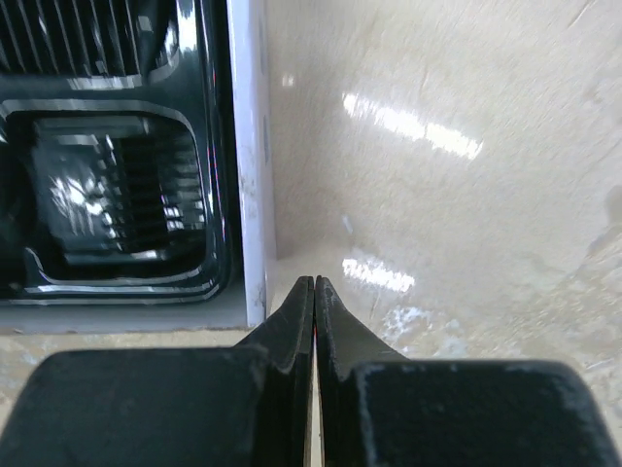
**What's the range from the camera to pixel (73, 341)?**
About 191 millimeters.

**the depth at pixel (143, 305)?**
128 millimeters or so.

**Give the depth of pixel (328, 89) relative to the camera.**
Roughly 158 millimeters.

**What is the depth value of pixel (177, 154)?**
115 millimeters, roughly.

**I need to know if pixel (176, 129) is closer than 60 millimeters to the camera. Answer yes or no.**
no

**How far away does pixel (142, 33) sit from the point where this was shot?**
Looks like 105 millimeters.

